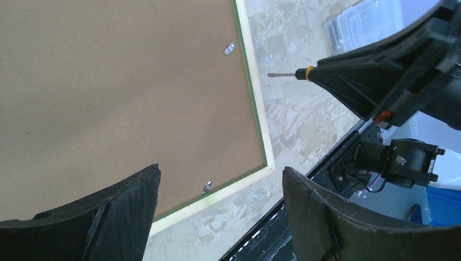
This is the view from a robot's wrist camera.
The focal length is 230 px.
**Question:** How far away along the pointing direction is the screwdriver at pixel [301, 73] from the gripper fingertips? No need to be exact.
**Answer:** 16 centimeters

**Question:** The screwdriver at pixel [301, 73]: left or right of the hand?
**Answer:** Right

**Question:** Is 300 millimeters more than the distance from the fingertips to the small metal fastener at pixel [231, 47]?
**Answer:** Yes

